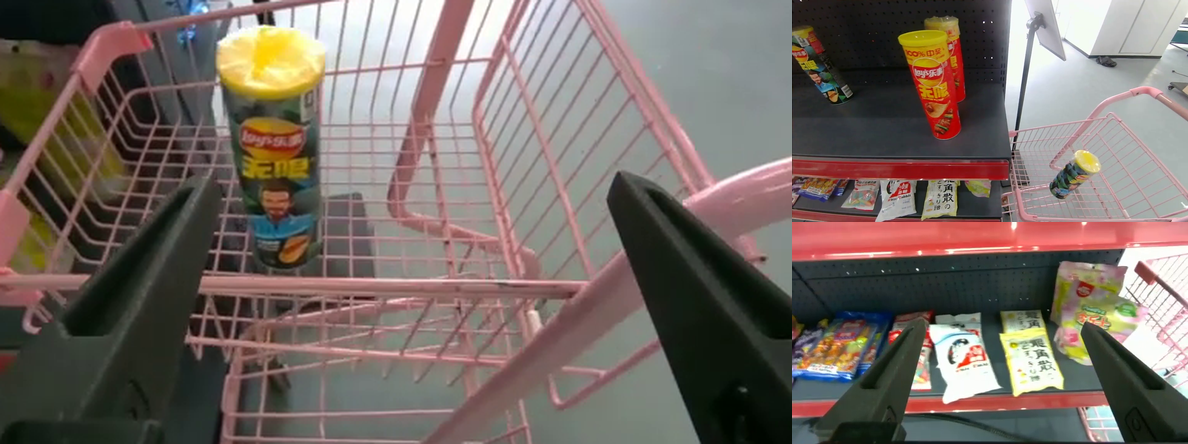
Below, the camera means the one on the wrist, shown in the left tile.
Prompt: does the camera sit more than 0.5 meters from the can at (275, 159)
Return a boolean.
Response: False

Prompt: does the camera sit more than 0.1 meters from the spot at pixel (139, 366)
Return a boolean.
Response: False

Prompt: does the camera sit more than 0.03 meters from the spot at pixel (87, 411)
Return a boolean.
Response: True

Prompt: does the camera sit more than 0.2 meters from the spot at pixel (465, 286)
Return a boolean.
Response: True

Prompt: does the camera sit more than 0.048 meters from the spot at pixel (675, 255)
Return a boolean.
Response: True

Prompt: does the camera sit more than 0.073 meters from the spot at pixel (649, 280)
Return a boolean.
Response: True

